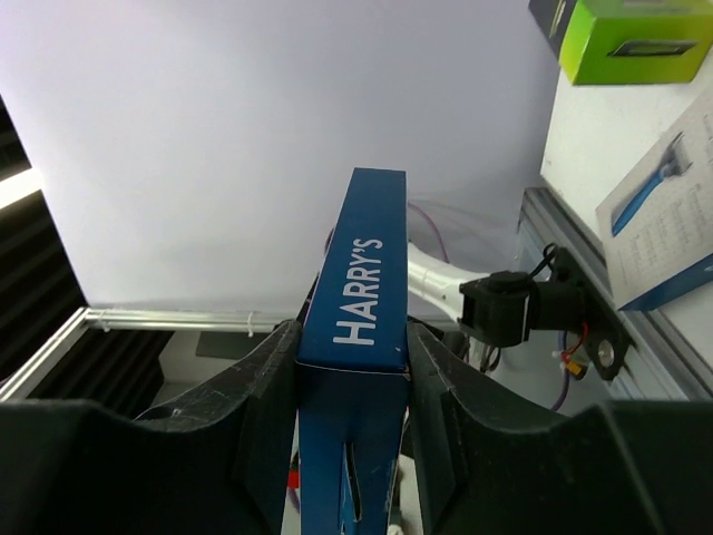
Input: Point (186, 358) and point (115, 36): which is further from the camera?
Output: point (186, 358)
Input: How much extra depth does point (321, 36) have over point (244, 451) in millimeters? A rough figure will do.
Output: 592
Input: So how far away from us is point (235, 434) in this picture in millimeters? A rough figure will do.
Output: 67
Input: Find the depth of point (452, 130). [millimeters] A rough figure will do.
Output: 727
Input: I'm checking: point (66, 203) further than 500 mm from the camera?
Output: Yes
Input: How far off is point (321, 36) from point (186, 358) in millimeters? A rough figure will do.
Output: 3165
